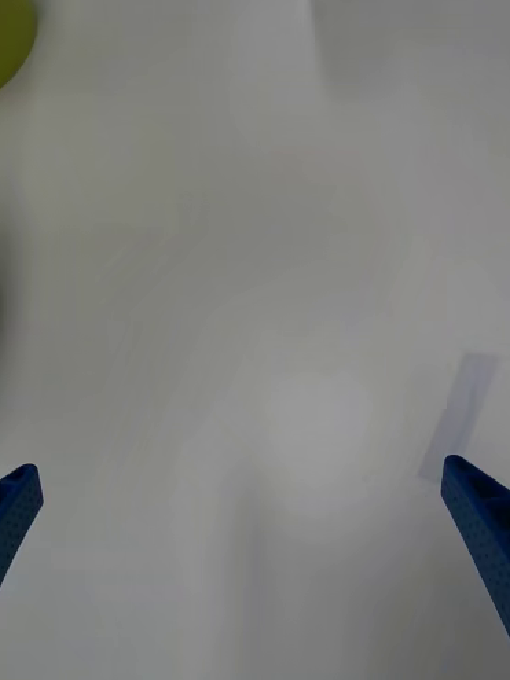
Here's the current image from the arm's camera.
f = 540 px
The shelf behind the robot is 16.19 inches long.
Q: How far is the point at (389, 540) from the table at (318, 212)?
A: 218 mm
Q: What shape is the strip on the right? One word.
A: Rectangular
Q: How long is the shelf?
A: 16.19 inches
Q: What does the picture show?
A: A mostly bare, pale surface seen between two blue gripper fingers, with a strip on the right and part of a yellow-green object in the top left corner.
